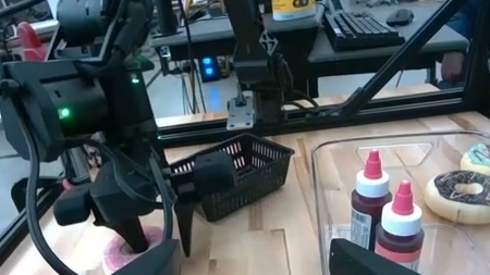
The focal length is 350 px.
With only the camera's flash lighting them and equally reflective surfaces, which should I tell someone will look dimmer, the donut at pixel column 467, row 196 or the bottle at pixel column 400, row 228?
the donut
Nudging the donut so it sits nearer the image's vertical centre line means moving it which way, left or right?
left
Say the donut is blown rightward. Does it drift toward the middle or the edge of the image?
the edge
